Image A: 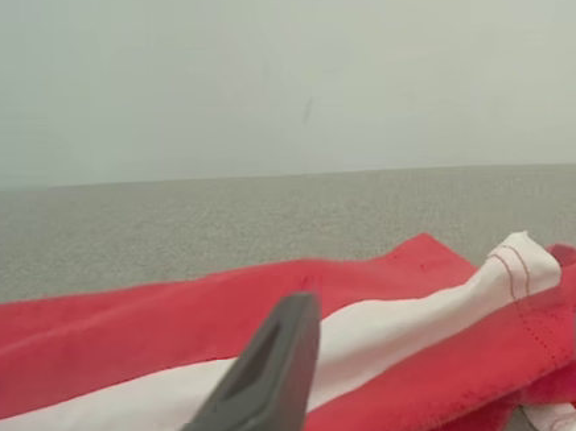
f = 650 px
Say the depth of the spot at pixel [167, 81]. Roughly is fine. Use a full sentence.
The spot at pixel [167, 81] appears at a camera distance of 70 cm.

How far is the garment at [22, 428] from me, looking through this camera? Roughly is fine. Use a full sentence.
The camera is separated from the garment at [22, 428] by 24 cm.

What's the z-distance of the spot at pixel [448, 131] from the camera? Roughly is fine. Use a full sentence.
From where the picture was taken, the spot at pixel [448, 131] is about 65 cm away.

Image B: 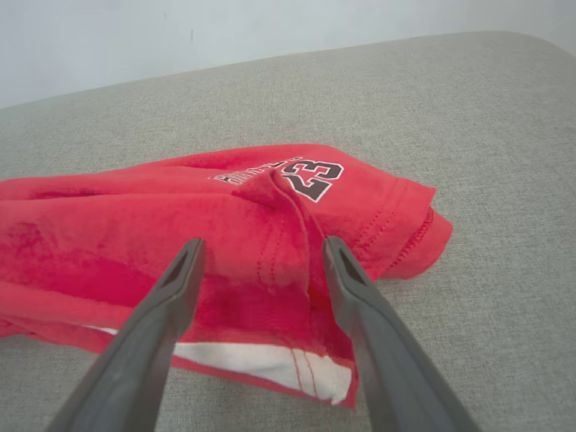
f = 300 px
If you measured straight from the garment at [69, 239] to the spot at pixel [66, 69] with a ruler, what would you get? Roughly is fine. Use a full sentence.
The distance of the garment at [69, 239] from the spot at pixel [66, 69] is about 60 cm.

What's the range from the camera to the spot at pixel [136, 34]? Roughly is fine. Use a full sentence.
The estimated depth of the spot at pixel [136, 34] from the camera is 52 cm.

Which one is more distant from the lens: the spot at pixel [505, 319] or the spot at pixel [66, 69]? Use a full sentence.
Of the pair the spot at pixel [505, 319] and the spot at pixel [66, 69], the one farther out is the spot at pixel [66, 69].

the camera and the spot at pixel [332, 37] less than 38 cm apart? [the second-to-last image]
No.

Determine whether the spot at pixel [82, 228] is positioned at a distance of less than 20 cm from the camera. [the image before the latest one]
No.

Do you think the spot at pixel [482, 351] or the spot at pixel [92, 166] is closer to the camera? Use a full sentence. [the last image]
For the spot at pixel [482, 351] versus the spot at pixel [92, 166], closer to the camera is the spot at pixel [482, 351].

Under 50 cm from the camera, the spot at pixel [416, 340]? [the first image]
Yes.

